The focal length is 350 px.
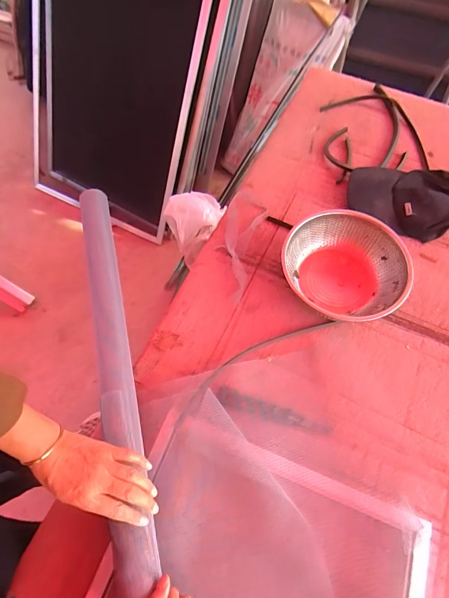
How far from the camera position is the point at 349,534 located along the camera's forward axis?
538 millimetres

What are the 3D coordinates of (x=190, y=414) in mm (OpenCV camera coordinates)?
(-58, 199, 601)

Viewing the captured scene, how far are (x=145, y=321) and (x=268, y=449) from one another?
0.915 meters

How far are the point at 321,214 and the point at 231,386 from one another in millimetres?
416

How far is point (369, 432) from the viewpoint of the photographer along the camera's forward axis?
0.622 metres

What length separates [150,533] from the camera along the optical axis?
0.478m

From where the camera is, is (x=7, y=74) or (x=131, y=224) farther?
(x=7, y=74)

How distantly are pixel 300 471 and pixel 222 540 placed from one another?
15.9cm

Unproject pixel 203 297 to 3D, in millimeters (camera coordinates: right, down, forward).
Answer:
(-44, -3, 732)

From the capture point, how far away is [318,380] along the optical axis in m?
0.662

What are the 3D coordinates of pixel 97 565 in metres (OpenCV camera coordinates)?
(-0.190, 0.400, 0.523)

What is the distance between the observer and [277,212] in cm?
85.6

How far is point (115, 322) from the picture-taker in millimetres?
651

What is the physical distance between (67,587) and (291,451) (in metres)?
0.388

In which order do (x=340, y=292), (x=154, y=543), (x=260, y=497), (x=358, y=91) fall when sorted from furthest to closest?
(x=358, y=91), (x=340, y=292), (x=260, y=497), (x=154, y=543)

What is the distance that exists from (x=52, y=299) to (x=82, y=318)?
0.556 ft

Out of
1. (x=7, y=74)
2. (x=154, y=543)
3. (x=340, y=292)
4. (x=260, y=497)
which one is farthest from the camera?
(x=7, y=74)

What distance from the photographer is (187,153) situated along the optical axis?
1613 mm

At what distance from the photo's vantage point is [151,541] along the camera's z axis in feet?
1.560

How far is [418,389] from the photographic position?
0.664m

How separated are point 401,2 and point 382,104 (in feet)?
4.954

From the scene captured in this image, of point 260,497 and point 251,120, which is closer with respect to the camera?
point 260,497

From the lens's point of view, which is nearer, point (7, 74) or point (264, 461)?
point (264, 461)
